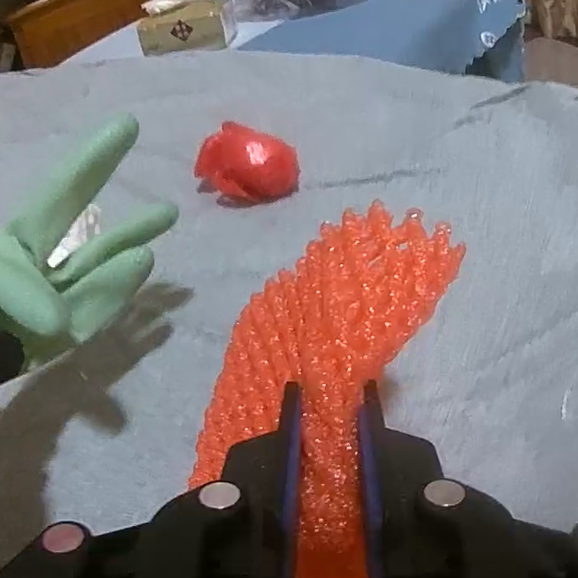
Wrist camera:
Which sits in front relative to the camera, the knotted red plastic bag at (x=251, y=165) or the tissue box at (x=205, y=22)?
the knotted red plastic bag
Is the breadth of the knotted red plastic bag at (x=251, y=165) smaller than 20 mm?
no
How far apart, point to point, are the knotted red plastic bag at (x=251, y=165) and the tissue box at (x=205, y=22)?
0.384 m
